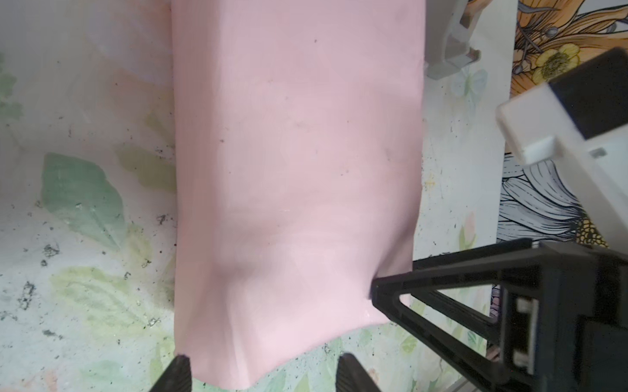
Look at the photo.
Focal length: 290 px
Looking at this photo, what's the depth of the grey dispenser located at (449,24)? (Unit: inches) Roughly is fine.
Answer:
13
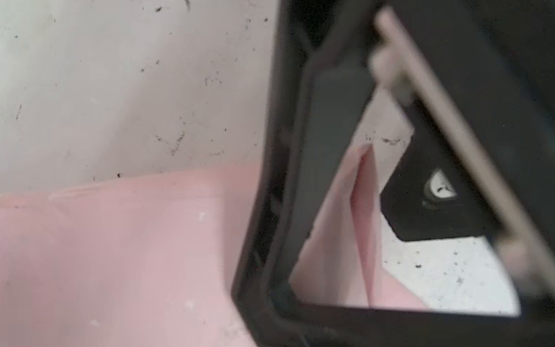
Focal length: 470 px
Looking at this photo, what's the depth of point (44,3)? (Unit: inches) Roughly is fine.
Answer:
10
